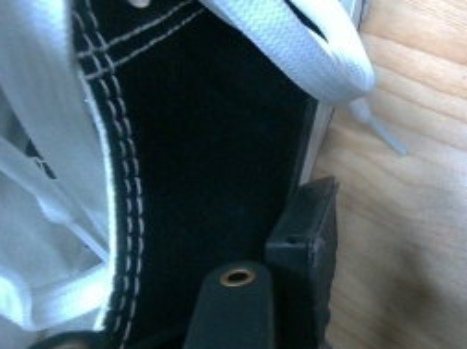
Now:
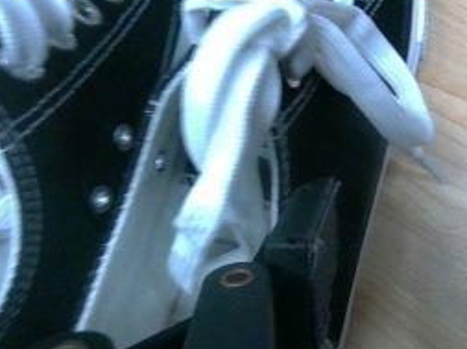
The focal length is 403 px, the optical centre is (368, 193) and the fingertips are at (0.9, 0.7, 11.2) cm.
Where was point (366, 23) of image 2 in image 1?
out of view
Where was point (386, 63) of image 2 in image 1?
out of view
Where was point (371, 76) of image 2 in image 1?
out of view
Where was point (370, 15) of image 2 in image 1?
out of view
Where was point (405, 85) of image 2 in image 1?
[334, 24]
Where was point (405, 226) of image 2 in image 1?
[356, 211]
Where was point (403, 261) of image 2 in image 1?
[356, 255]
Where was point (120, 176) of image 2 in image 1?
out of view
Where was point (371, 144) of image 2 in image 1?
[292, 106]
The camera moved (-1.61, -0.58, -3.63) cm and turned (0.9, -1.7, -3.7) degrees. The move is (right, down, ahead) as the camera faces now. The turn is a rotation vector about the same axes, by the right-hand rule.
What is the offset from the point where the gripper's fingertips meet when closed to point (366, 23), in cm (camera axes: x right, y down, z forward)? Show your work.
Match in image 1: out of view, so can't triangulate
Depth ≈ 13.1 cm
Right of the camera = (x - centre x) · depth / focal length = (366 - 368) · 13.1 / 403 = -0.1 cm
Down from the camera = (y - centre y) · depth / focal length = (23 - 193) · 13.1 / 403 = -5.5 cm
Offset = (right, down, depth) - fingertips = (-0.1, -5.5, 13.1) - (0.9, 0.7, 11.2) = (-1.0, -6.2, 1.9) cm
Is that point where the fingertips would close? no
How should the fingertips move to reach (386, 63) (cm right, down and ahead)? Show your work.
Match in image 1: out of view, so can't triangulate
Depth ≈ 13.6 cm
Right of the camera = (x - centre x) · depth / focal length = (386 - 368) · 13.6 / 403 = 0.6 cm
Down from the camera = (y - centre y) · depth / focal length = (63 - 193) · 13.6 / 403 = -4.4 cm
Offset = (right, down, depth) - fingertips = (0.6, -4.4, 13.6) - (0.9, 0.7, 11.2) = (-0.3, -5.1, 2.4) cm
Is that point where the fingertips would close? no
